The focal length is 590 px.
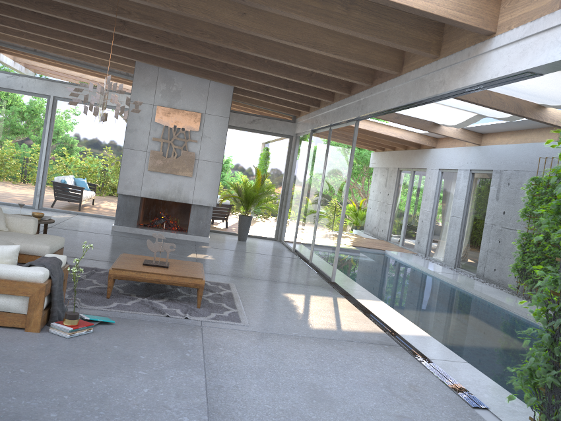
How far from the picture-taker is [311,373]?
197 inches

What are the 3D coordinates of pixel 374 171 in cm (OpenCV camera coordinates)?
(350, -146, 2165)

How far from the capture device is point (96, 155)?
1404 centimetres

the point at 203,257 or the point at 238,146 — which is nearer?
the point at 203,257

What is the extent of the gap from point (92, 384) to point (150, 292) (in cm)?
298

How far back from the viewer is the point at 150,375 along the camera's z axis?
443cm

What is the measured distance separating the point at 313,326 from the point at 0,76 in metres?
10.6

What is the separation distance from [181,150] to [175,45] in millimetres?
3318

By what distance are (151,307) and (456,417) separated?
334 cm

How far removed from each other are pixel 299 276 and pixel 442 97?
14.8 ft

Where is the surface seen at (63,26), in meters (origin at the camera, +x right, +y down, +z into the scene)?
(-3.70, -3.14, 10.00)

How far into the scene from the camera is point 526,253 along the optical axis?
36.5 feet

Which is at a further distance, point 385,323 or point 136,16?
point 136,16

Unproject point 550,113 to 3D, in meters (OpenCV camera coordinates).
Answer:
(4.56, -1.63, 9.75)

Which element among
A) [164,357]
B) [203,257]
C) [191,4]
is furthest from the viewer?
[203,257]

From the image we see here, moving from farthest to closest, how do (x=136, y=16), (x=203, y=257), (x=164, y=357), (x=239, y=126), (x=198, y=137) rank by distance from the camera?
(x=239, y=126), (x=198, y=137), (x=203, y=257), (x=136, y=16), (x=164, y=357)

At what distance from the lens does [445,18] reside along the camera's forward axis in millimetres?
4973

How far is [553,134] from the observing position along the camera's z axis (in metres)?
11.3

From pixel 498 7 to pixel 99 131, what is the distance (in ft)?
35.8

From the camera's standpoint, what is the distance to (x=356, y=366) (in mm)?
5378

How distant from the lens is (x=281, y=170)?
14.7m

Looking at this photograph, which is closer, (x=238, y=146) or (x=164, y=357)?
(x=164, y=357)

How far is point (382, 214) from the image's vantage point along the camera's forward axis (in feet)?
66.0
